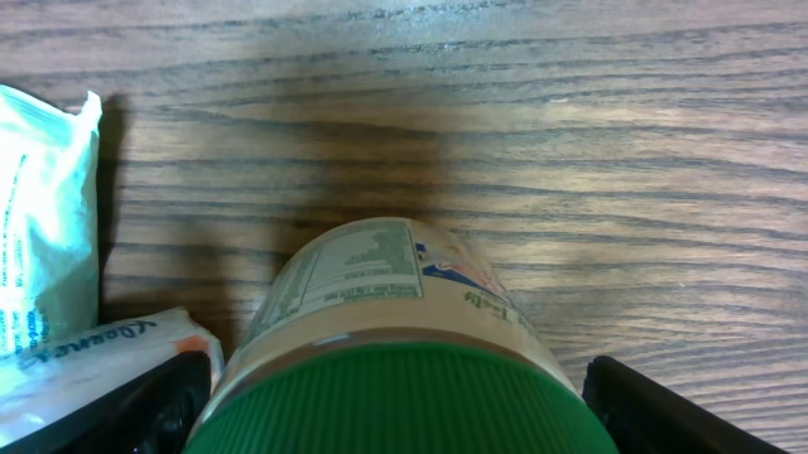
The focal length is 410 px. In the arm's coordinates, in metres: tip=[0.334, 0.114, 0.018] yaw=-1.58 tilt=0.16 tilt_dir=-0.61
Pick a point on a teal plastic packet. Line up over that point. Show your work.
Teal plastic packet: pixel (48, 138)
Going straight down, the gripper lands at: (392, 319)
Error right in the image ≈ -0.074 m
Error up in the image ≈ 0.053 m
Image right, in the arm's axes = (cos(yaw), sin(yaw)) = (cos(-1.58), sin(-1.58)) = (-0.009, -1.000)
Image up, in the arm's axes = (-sin(yaw), cos(yaw)) = (1.000, -0.009)
Move = error right × image right + error up × image up = -0.074 × (-0.009, -1.000) + 0.053 × (1.000, -0.009) = (0.054, 0.074) m
New position = tip + move = (0.334, 0.114) + (0.054, 0.074) = (0.388, 0.188) m
Distance to move = √(0.054² + 0.074²) = 0.092 m
Lined up to begin with (within 0.02 m)? 0.092 ≥ 0.02, so no
